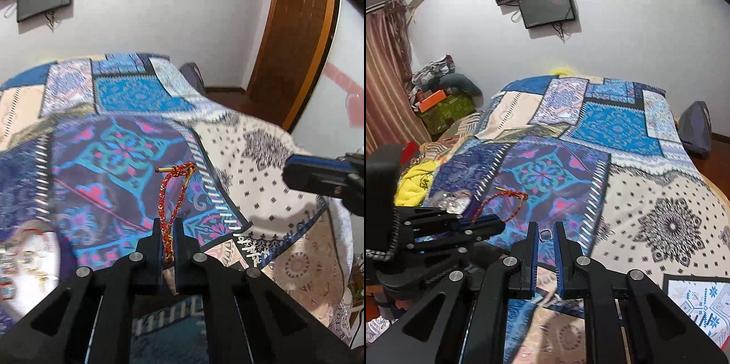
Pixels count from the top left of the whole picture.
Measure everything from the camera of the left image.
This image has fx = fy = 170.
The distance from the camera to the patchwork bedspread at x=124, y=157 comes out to nineteen centimetres.
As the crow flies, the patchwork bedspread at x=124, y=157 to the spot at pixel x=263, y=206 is seventeen centimetres.
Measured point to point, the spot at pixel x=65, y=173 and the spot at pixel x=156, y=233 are fourteen centimetres apart.
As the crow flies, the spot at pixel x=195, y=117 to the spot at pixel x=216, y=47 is one hundred fifty-seven centimetres.
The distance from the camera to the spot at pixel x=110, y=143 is twenty centimetres.
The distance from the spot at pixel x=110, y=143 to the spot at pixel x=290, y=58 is one hundred ninety-three centimetres.
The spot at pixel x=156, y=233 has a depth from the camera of ten centimetres.
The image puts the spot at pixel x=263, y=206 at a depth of nineteen centimetres.
